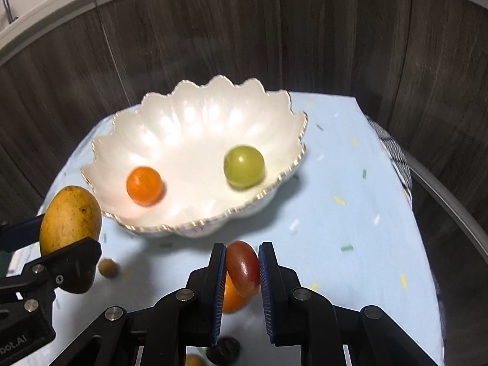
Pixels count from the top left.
**Question:** Is this statement false or true: the mango is not to the left of the small red tomato at (x=243, y=267)?
**Answer:** false

**Question:** From the camera's view, which side of the mango faces away from the small red tomato at (x=243, y=267), left or right, so a sideways reach there won't hit the small red tomato at (x=243, y=267)?
**Answer:** left

**Question:** Would the bowl at (x=116, y=139) be cut away before the middle if you cropped the photo bit by bit from its right side?
**Answer:** no

